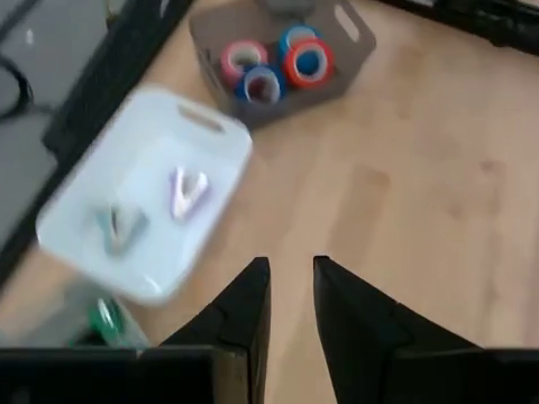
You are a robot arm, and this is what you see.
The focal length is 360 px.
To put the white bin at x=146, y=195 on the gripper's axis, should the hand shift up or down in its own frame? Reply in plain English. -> The gripper should go down.
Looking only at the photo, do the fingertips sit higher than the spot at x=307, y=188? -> No.
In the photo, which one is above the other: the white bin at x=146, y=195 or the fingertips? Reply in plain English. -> The white bin at x=146, y=195 appears above the fingertips in the photo.
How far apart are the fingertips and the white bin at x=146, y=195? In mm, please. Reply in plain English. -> Estimated at 343 mm.
